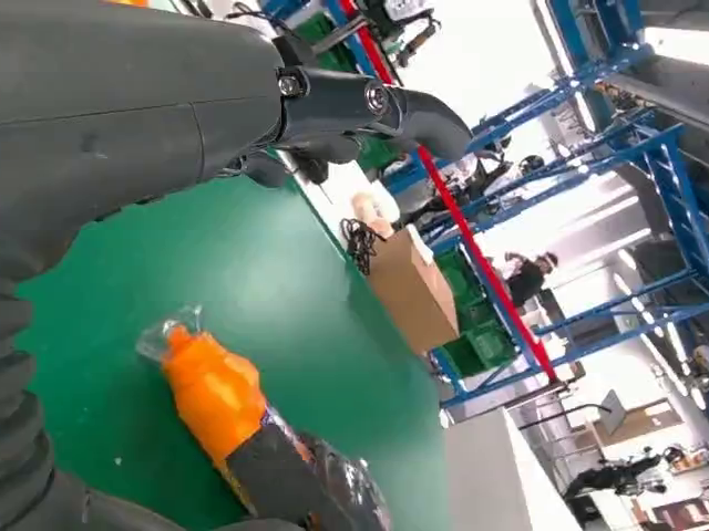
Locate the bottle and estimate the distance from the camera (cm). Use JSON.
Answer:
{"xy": [214, 387], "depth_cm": 37.0}

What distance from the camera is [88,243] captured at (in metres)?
0.407

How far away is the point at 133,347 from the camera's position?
0.397 meters

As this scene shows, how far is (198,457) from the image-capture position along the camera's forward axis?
40.1 centimetres

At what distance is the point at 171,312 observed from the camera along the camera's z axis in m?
0.455

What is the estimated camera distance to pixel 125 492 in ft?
1.086

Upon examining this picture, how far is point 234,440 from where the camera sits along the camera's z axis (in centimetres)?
36.4

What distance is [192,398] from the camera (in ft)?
1.207
